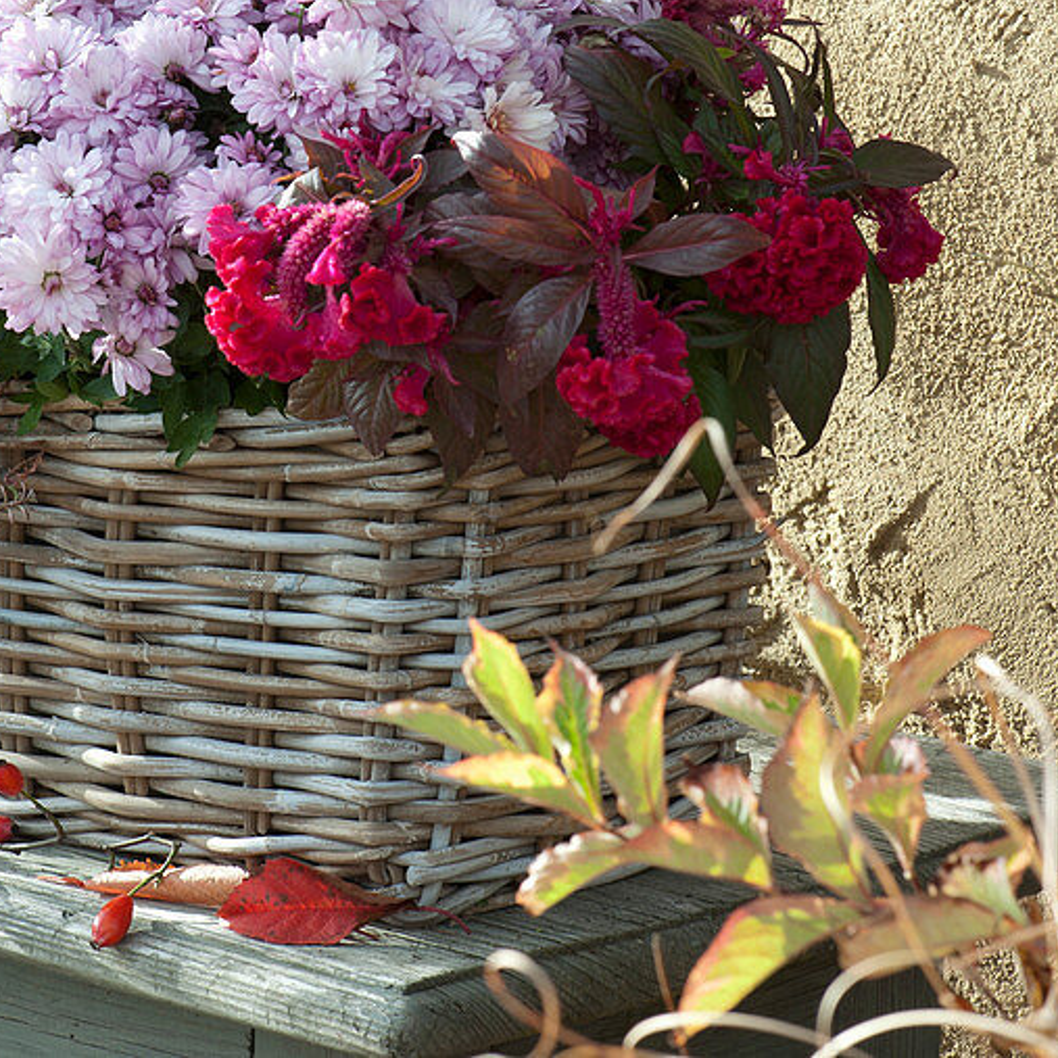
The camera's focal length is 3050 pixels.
Along the camera's viewing axis, the burgundy leaf at x=297, y=904 is 1083 mm out.
The 3D distance between the fallen red leaf at x=167, y=885 and the burgundy leaf at x=297, y=904 comes to 53 mm.
The camera's distance to the wicker basket at x=117, y=618 comes out to 1110 mm.
